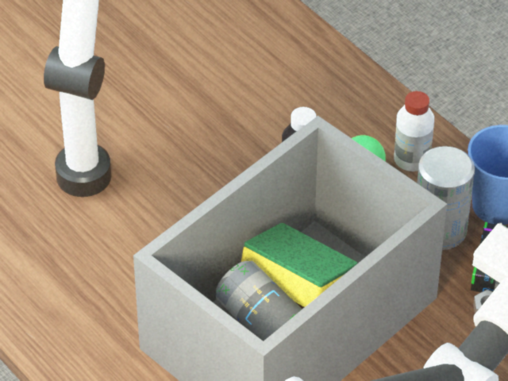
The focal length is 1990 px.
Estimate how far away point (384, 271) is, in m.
2.230
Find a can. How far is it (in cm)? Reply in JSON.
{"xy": [450, 187], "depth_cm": 234.5}
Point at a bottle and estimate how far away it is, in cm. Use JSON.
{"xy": [413, 131], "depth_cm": 246.8}
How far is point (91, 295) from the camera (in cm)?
238.6
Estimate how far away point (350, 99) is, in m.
2.607
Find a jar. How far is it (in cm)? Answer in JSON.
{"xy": [255, 299], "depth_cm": 223.9}
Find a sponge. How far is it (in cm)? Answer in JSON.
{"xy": [296, 262], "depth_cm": 228.0}
